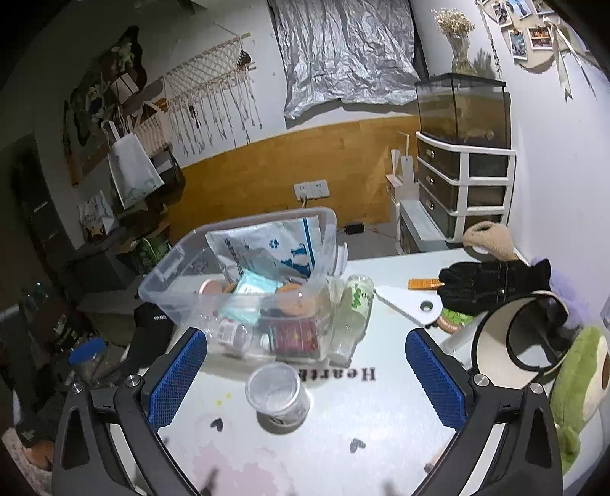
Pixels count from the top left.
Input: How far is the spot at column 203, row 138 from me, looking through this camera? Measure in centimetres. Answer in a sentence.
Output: From the look of it, the spot at column 203, row 138 is 103.6 centimetres from the camera.
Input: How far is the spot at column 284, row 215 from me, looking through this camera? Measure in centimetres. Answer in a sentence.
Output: From the look of it, the spot at column 284, row 215 is 49.7 centimetres from the camera.
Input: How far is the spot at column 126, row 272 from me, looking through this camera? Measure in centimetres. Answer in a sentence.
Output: From the look of it, the spot at column 126, row 272 is 127.4 centimetres from the camera.
